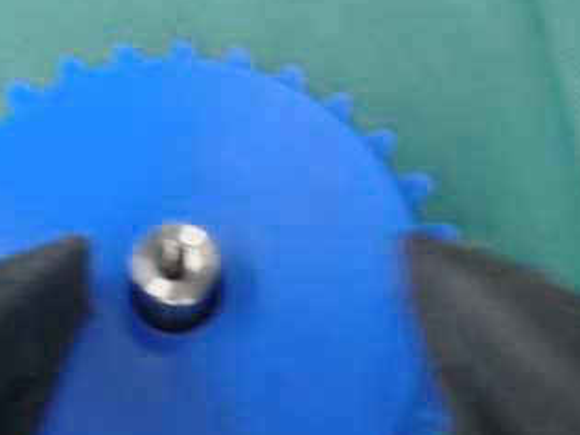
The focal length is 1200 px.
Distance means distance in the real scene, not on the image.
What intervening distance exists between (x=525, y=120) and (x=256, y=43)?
49 millimetres

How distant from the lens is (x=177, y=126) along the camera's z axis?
0.158 m

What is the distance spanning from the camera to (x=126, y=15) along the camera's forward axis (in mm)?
207

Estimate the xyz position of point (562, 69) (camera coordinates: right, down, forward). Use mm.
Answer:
(48, -26, 213)

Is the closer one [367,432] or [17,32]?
[367,432]

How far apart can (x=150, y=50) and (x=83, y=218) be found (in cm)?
4.7

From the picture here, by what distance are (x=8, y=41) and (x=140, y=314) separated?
0.063m

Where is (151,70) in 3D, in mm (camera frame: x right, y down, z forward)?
(-19, -20, 161)

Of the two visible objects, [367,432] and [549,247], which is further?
[549,247]

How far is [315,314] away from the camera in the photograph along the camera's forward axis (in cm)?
15.2

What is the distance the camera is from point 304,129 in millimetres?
160

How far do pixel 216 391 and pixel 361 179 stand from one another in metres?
0.035

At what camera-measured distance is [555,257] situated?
0.203 m

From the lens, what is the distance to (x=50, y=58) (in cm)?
20.3

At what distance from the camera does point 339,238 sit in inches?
6.34

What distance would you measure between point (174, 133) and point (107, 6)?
2.25 inches

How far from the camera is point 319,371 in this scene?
150 millimetres

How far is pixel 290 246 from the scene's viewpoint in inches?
6.07

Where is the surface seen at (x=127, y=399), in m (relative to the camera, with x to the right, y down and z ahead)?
(-0.022, 0.025, 0.164)

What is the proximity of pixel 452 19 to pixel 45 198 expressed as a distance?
8.4 cm
